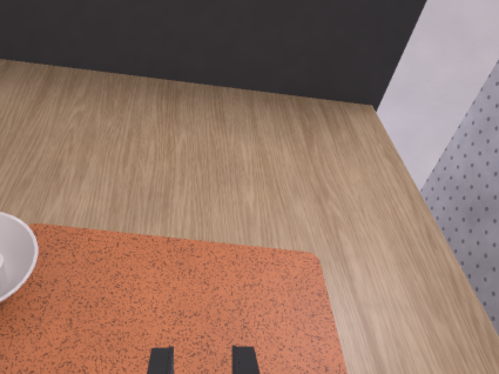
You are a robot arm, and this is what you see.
* **left/right shift for the point at (169, 241) (centimetres):** 3.1 left
* **the point at (462, 349) left-right offset from the gripper axis (centimetres):** 24.6 right
* **the point at (230, 300) horizontal offset from tool tip (centimetres):** 2.9 right
